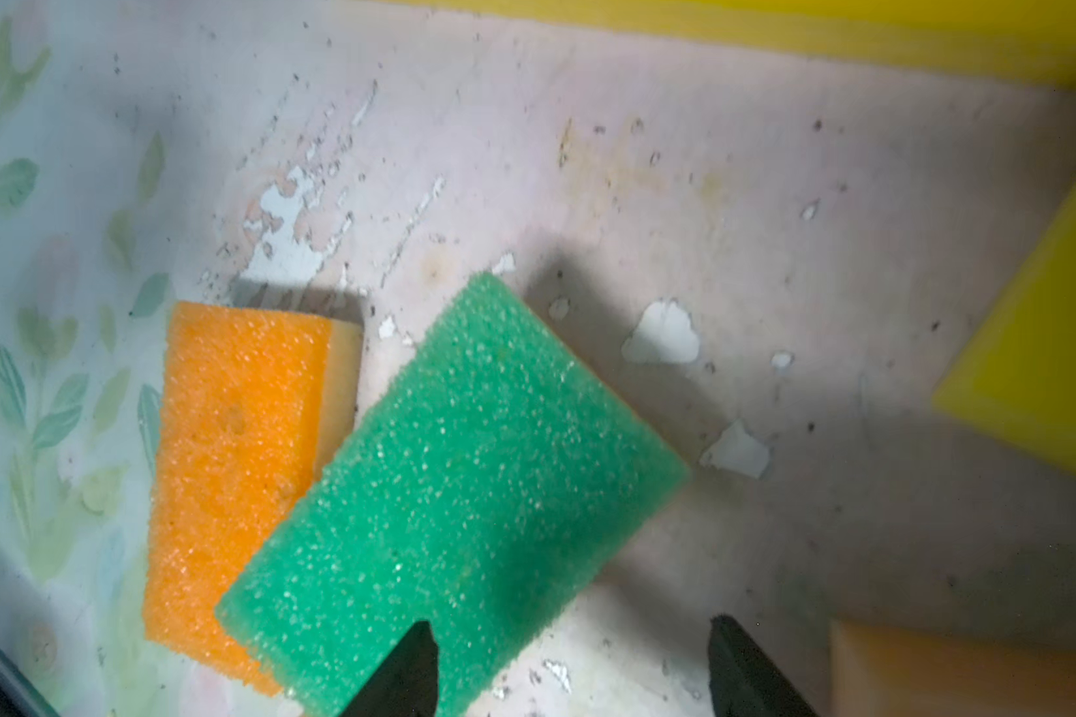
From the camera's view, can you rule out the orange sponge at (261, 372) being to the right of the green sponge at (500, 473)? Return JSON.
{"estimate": "yes"}
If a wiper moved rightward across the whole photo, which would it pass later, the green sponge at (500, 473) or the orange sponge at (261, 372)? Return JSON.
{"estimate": "the green sponge"}
